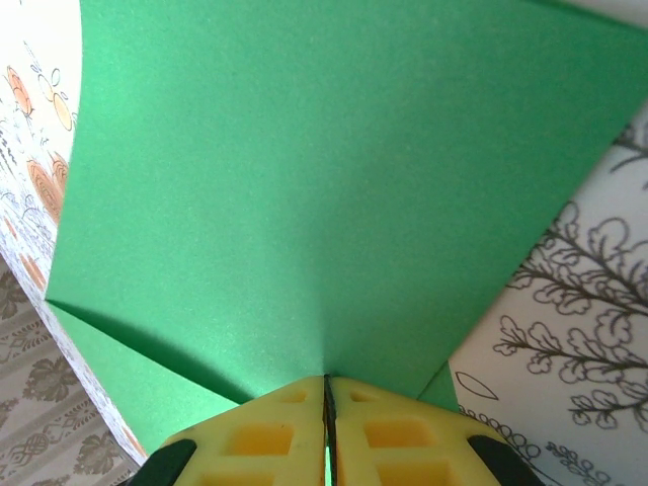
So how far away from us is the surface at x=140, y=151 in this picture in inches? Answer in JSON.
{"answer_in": 3.6}
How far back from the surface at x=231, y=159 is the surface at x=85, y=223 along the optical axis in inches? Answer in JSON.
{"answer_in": 1.9}
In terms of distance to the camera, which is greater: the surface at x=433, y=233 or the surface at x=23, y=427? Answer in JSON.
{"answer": "surface at x=23, y=427"}
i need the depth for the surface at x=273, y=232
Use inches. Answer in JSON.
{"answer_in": 3.0}
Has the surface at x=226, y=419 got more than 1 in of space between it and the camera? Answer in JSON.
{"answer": true}
